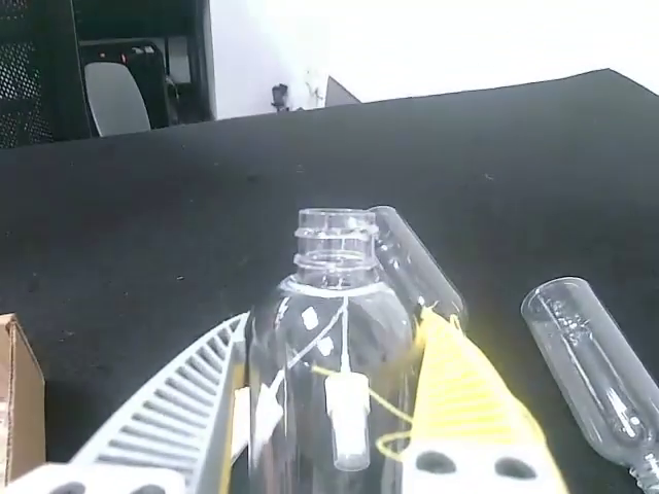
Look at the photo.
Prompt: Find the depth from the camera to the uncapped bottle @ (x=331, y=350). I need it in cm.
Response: 10.3 cm

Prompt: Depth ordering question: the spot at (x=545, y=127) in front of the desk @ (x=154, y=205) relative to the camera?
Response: no

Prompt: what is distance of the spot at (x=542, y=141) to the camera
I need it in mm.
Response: 531 mm

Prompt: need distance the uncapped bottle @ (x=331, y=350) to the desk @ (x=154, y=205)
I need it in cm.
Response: 32.3 cm

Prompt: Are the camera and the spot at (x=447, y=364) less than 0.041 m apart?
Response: no

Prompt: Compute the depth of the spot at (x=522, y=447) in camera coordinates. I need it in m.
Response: 0.075 m

